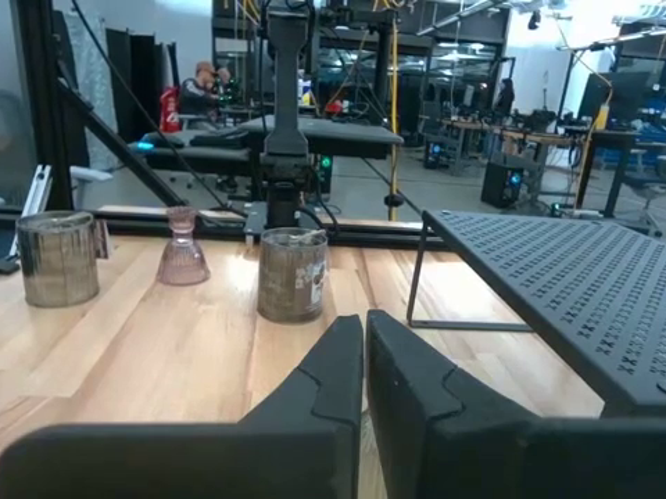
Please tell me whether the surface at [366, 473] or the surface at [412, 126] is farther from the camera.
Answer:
The surface at [412, 126]
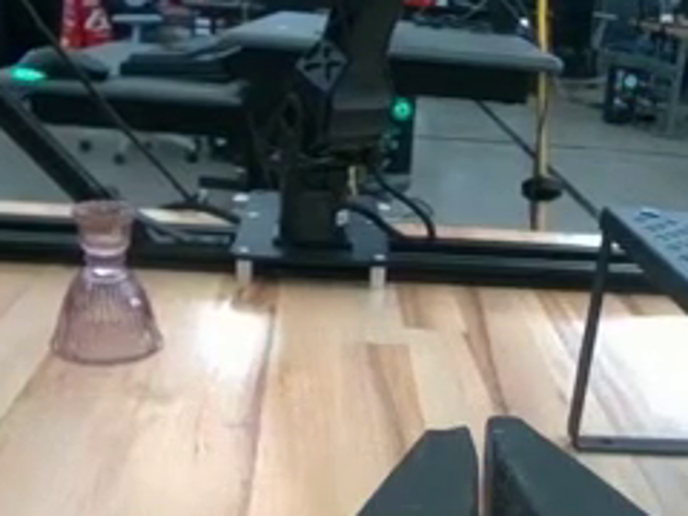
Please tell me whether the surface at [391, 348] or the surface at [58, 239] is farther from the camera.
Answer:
The surface at [58, 239]
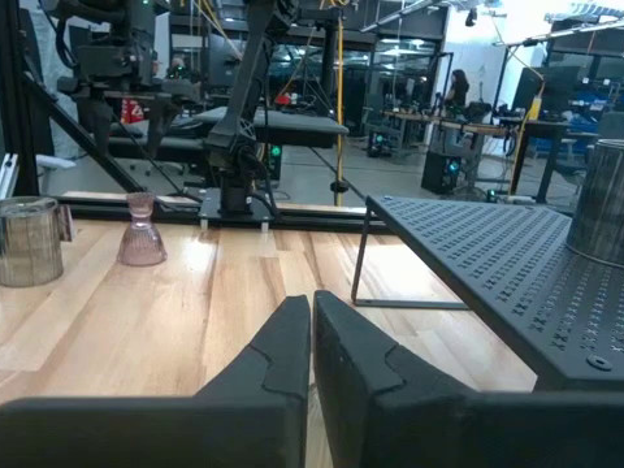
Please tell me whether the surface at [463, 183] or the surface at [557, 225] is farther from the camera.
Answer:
The surface at [463, 183]
